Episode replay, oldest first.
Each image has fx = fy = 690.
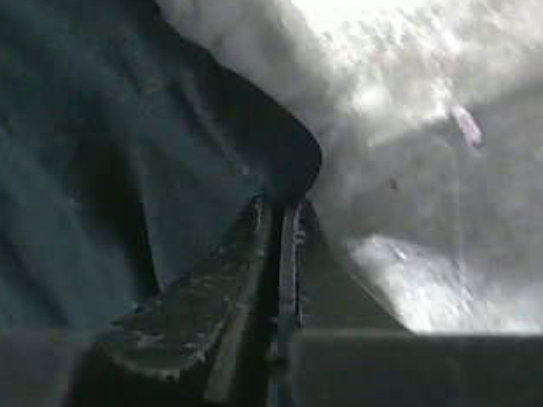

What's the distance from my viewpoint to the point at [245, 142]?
0.140 m

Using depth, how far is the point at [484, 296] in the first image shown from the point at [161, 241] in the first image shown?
0.077 m

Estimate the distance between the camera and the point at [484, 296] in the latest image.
0.138 m

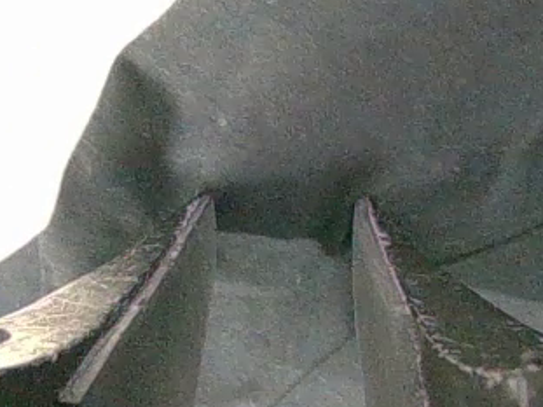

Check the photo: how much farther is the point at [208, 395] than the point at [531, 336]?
0.116 m

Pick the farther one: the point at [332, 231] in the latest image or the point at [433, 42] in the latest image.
The point at [332, 231] in the latest image

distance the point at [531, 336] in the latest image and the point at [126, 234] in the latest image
0.107 m

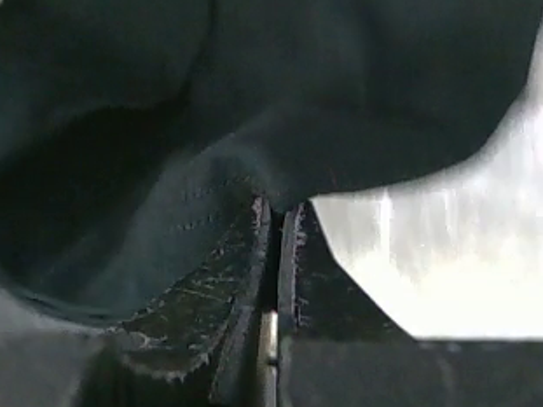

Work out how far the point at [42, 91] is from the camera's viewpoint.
0.247 m

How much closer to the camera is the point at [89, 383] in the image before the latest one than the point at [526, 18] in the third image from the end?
0.034 m

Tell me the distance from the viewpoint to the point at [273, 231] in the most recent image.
0.123 m

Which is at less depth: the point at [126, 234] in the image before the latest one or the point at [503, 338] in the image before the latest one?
The point at [503, 338] in the image before the latest one

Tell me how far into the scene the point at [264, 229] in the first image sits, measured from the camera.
0.123 m

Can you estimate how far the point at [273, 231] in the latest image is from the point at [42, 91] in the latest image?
0.156 m

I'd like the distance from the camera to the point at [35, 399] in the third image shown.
0.034 m

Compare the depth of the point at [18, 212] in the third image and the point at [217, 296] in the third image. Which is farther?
The point at [18, 212] in the third image

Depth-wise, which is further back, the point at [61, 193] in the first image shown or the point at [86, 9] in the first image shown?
The point at [61, 193] in the first image shown

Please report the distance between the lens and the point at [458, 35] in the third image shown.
0.209 m

